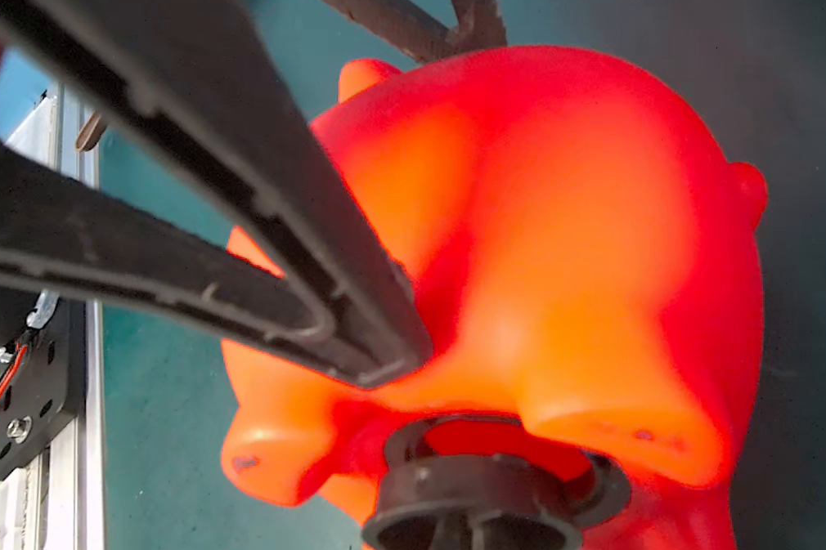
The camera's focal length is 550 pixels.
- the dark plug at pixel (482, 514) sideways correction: right by 4 millimeters
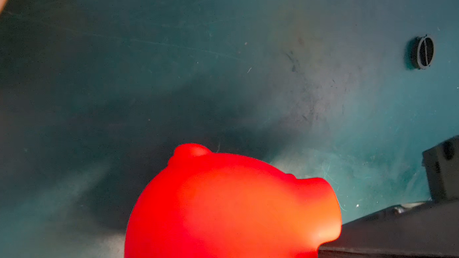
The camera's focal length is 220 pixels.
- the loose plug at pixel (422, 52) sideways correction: right by 225 millimeters
